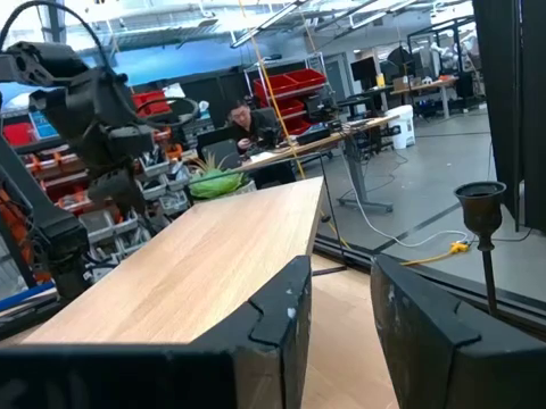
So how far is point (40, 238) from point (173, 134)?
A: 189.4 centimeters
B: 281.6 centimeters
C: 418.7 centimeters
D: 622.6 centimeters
A
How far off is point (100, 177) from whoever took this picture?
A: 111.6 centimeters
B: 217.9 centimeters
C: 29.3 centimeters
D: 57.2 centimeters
D
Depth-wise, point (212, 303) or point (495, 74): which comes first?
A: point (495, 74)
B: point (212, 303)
B
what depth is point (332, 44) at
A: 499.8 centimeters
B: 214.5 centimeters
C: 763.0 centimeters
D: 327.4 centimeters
A
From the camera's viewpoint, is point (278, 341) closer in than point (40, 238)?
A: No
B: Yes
B
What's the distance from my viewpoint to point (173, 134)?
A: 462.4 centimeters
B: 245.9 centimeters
B
